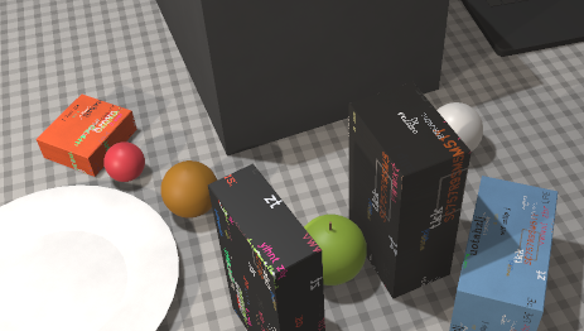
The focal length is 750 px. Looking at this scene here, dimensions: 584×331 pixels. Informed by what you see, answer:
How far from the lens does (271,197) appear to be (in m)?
0.547

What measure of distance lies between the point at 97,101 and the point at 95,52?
133 millimetres

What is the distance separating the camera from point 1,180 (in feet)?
2.652

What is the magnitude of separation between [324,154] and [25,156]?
328 mm

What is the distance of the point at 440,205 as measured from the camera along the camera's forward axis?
607 mm

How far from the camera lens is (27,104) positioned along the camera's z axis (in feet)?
2.913

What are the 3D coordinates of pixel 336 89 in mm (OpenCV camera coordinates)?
(48, -82, 805)

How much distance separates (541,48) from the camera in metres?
0.903

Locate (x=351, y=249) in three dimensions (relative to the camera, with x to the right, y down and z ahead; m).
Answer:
(0.052, 0.074, 0.659)

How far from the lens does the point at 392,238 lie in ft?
2.051

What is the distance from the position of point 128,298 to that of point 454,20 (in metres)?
0.540

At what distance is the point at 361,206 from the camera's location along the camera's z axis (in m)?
0.677

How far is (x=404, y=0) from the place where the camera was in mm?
753

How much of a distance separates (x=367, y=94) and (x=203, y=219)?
229mm
